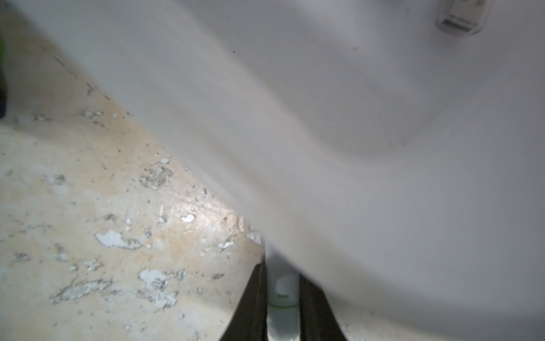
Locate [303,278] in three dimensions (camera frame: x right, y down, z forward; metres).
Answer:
(0.012, 0.044, 0.081)

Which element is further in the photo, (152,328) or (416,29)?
(152,328)

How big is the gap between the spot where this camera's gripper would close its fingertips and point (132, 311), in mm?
75

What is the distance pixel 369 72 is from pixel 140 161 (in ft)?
0.336

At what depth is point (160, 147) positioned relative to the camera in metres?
0.083

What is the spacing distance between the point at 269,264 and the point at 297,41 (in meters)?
0.090

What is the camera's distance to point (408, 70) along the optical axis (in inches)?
2.98

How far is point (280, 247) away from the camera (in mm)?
92

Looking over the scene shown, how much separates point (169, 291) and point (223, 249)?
1.39 inches

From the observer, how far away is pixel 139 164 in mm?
85

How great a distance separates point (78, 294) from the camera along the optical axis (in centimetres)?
9.6

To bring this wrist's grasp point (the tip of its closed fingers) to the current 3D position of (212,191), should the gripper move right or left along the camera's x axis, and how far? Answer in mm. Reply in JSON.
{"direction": "left", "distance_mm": 30}

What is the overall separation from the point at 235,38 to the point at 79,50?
0.213 feet

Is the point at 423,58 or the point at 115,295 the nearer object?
the point at 423,58

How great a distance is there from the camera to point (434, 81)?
77 mm

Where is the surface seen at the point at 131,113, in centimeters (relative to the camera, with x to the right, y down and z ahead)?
(-6.2, -2.2, 8.2)

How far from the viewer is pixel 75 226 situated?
0.090m

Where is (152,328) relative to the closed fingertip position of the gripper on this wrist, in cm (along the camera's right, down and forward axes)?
(-6.4, 2.6, 0.2)

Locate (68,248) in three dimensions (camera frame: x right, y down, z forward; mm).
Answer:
(-100, 36, 92)

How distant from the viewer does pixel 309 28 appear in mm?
71

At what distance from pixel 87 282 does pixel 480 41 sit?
0.197 metres

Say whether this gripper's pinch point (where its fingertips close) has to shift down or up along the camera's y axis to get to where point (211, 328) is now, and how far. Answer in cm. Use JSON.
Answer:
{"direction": "down", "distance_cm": 2.5}

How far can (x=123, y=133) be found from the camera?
0.083m

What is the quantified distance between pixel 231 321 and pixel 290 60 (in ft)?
0.287
